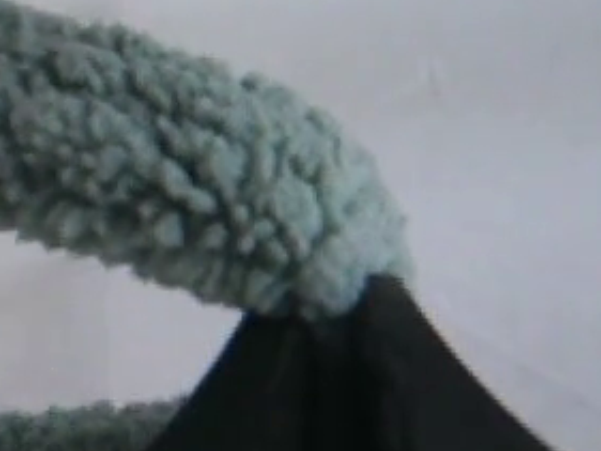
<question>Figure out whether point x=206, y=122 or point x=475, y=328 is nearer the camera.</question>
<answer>point x=206, y=122</answer>
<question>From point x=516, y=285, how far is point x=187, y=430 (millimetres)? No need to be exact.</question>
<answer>305</answer>
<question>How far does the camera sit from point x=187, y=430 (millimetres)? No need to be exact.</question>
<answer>85</answer>
